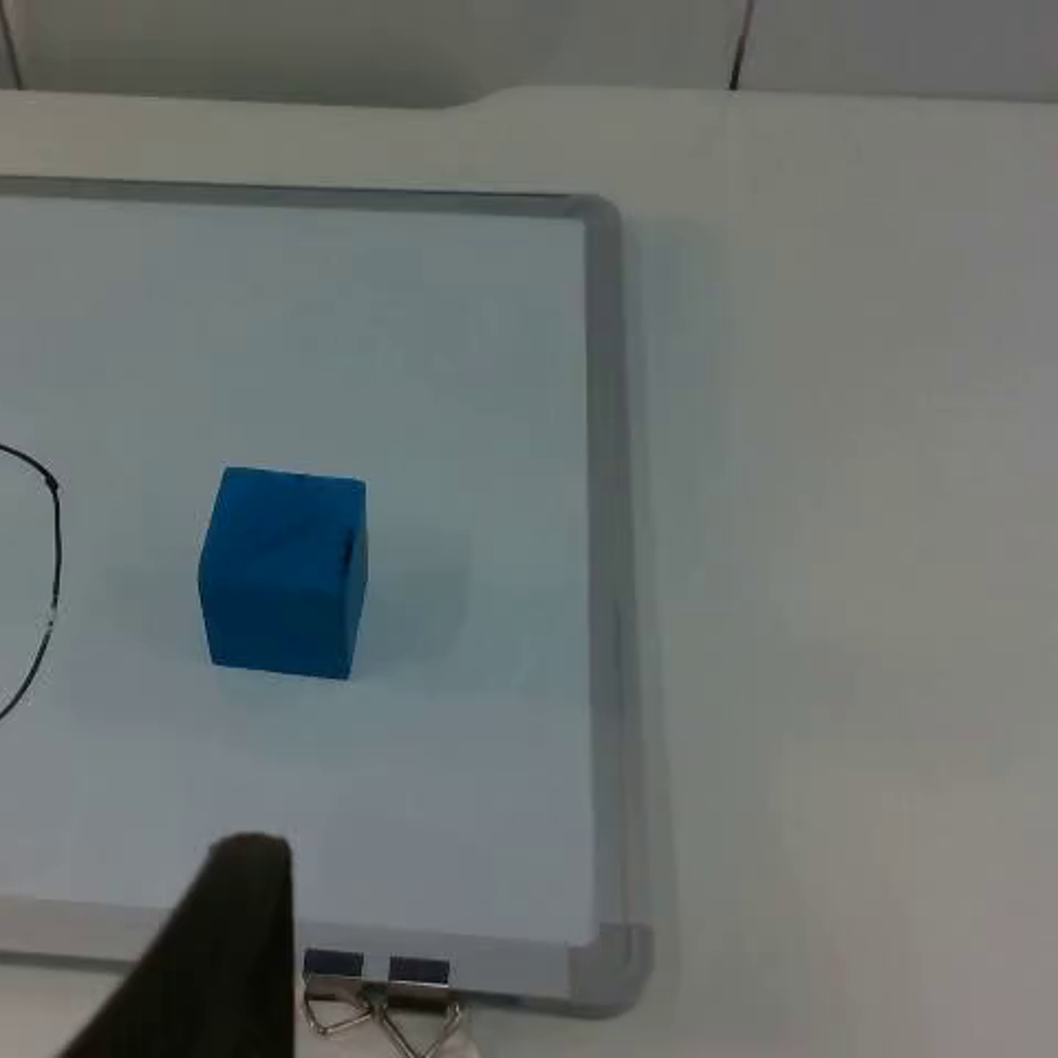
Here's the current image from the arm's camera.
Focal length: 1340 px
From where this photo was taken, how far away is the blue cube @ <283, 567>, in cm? 42.9 centimeters
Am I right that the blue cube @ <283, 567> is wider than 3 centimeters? yes
